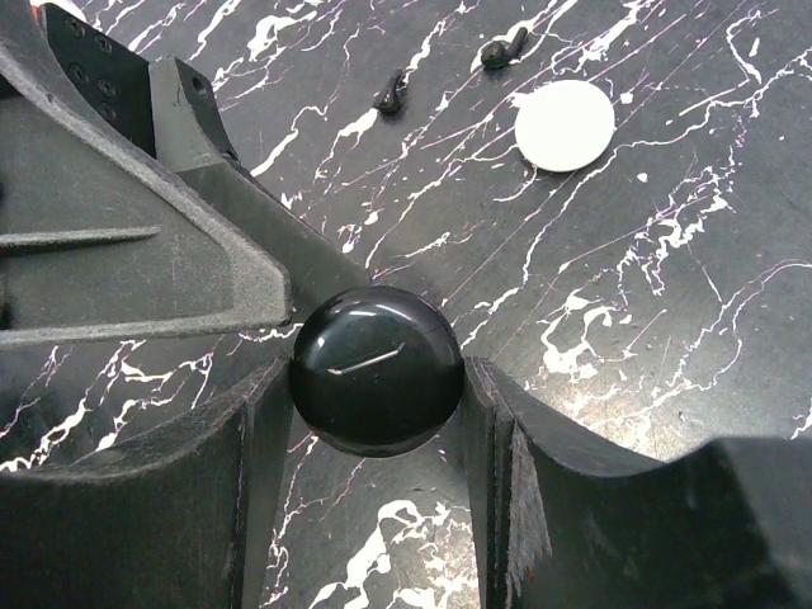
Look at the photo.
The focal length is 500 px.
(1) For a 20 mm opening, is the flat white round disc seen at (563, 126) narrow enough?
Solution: No
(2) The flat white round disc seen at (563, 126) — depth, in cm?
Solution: 25.7 cm
